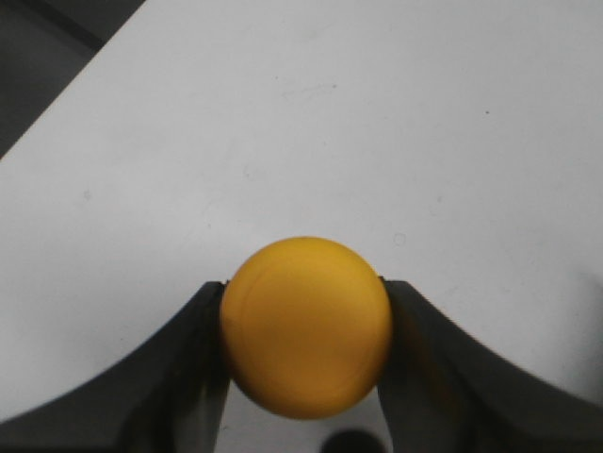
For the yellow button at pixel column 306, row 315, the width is 4cm.
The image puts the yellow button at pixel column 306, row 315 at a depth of 10cm.
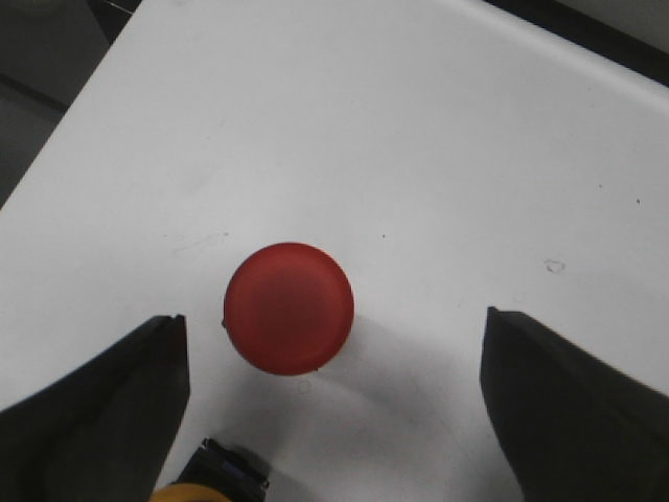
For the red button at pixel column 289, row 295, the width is 4cm.
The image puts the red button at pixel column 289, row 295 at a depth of 15cm.
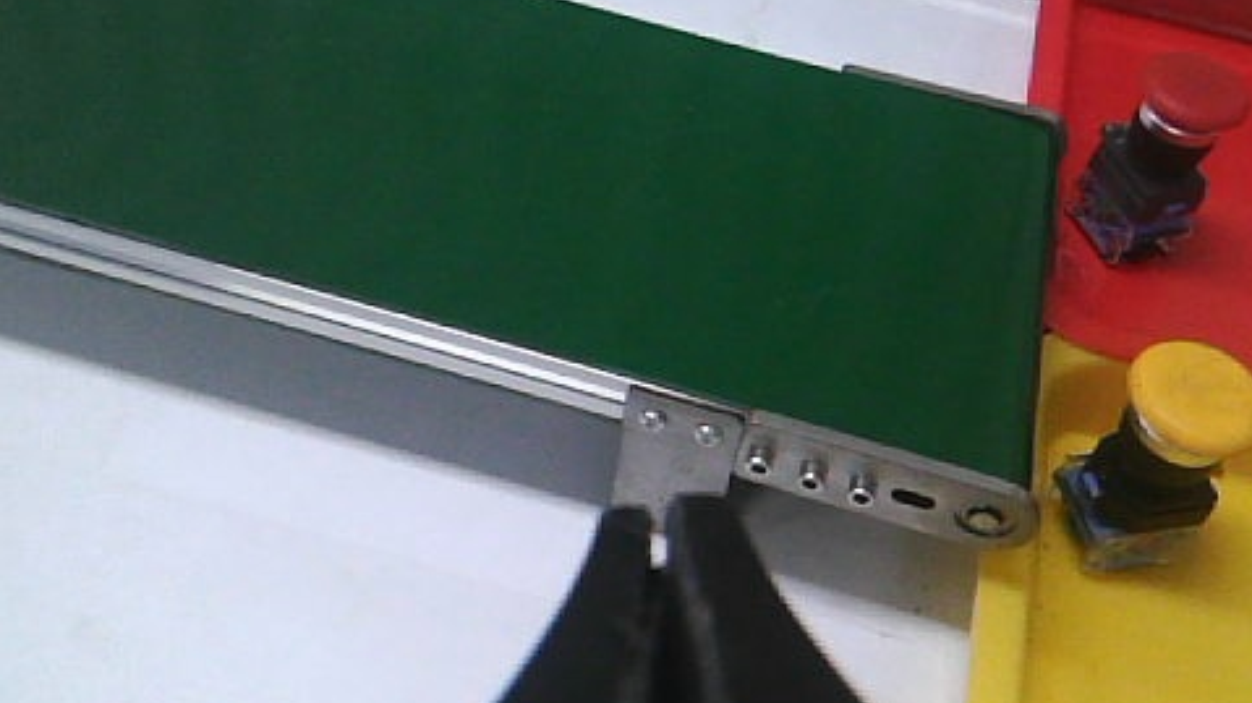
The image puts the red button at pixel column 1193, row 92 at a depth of 44cm.
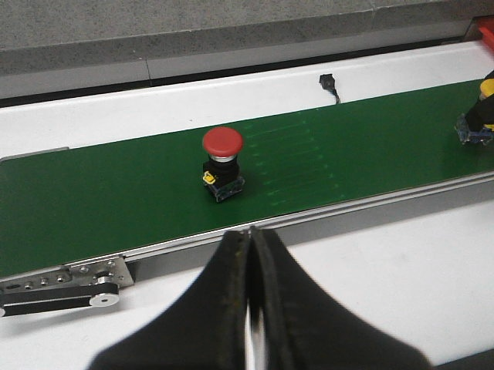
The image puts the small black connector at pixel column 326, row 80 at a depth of 62cm.
